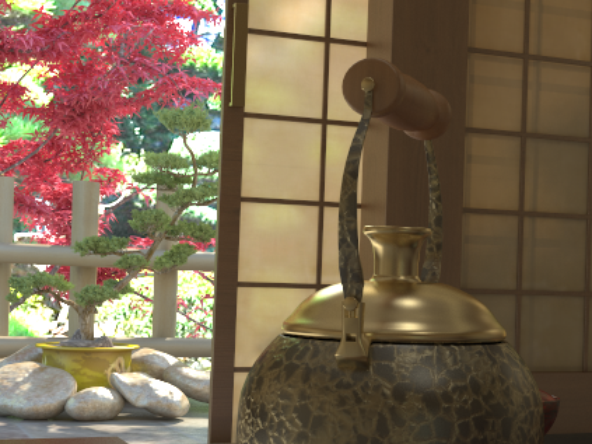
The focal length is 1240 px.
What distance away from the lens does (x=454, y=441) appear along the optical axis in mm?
613

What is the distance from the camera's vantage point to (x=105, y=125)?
23.5 feet

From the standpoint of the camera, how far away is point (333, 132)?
3.79 metres

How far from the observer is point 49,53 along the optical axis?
21.3ft

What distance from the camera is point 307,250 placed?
375cm

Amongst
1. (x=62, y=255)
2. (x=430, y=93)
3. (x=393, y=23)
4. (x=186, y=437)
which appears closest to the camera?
(x=430, y=93)

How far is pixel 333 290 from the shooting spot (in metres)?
0.68

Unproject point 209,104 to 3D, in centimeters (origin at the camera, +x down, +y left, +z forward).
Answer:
(-94, 69, 1003)

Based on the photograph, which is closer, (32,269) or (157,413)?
(157,413)

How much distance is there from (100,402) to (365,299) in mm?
4443

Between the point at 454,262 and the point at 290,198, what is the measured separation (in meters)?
0.53

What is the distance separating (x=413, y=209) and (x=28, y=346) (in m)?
2.63

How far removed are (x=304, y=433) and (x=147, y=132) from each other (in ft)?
30.8

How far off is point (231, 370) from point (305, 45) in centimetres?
100

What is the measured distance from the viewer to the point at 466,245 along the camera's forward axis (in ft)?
12.5

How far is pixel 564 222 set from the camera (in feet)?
12.9

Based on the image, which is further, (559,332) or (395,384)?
(559,332)

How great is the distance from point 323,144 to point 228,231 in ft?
1.31

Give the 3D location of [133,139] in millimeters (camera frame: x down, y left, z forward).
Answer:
(-648, 1265, 9890)

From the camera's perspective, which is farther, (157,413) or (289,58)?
(157,413)

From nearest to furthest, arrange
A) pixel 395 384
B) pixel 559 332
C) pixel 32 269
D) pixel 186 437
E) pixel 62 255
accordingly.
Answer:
pixel 395 384 → pixel 559 332 → pixel 186 437 → pixel 62 255 → pixel 32 269

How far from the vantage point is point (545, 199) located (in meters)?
3.92

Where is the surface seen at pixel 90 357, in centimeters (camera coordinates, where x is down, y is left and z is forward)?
(57, 86, 534)
